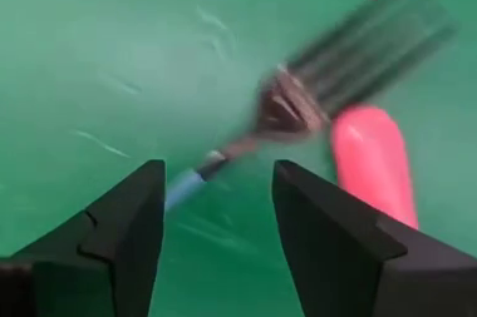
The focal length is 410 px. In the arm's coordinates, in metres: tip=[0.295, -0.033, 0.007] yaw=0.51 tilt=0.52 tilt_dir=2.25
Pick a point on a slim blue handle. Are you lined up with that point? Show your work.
Slim blue handle: pixel (190, 182)
Where the gripper would land: (223, 175)
Gap right in the image ≈ -0.010 m
Gap up in the image ≈ -0.002 m
Image right, in the arm's axes = (cos(yaw), sin(yaw)) = (cos(0.51), sin(0.51)) = (0.873, 0.488)
Image up, in the arm's axes = (-sin(yaw), cos(yaw)) = (-0.488, 0.873)
Move = gap right × image right + gap up × image up = -0.010 × (0.873, 0.488) + (-0.002) × (-0.488, 0.873) = (-0.008, -0.007) m
Target = tip + move = (0.295, -0.033) + (-0.008, -0.007) = (0.287, -0.040) m
Length of the move = √((-0.008)² + (-0.007)²) = 0.011 m
Lined up (within 0.02 m)? 0.011 < 0.02, so yes
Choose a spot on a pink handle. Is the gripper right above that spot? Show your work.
Pink handle: pixel (368, 138)
Where the gripper would land: (223, 175)
Gap right in the image ≈ 0.041 m
Gap up in the image ≈ 0.010 m
Image right, in the arm's axes = (cos(yaw), sin(yaw)) = (cos(0.51), sin(0.51)) = (0.873, 0.488)
Image up, in the arm's axes = (-sin(yaw), cos(yaw)) = (-0.488, 0.873)
Move = gap right × image right + gap up × image up = 0.041 × (0.873, 0.488) + 0.010 × (-0.488, 0.873) = (0.031, 0.029) m
Target = tip + move = (0.295, -0.033) + (0.031, 0.029) = (0.326, -0.004) m
Length of the move = √(0.031² + 0.029²) = 0.042 m
Lined up (within 0.02 m)? 0.042 ≥ 0.02, so no
